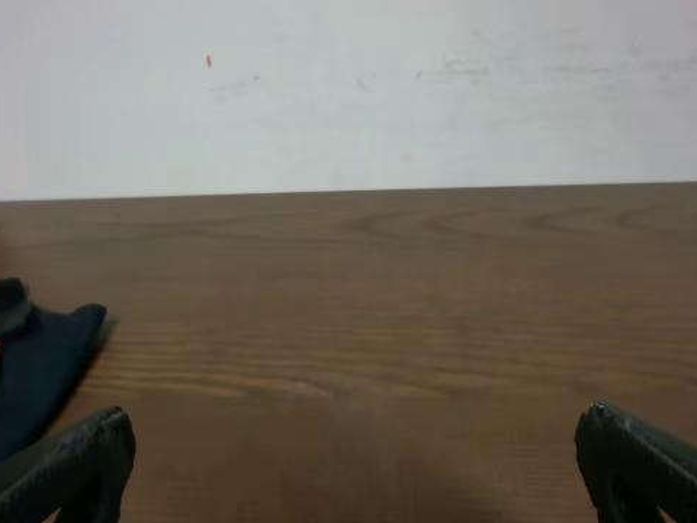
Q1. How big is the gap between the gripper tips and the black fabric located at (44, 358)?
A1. 319 millimetres

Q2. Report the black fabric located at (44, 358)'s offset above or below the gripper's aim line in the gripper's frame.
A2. down by 131 millimetres

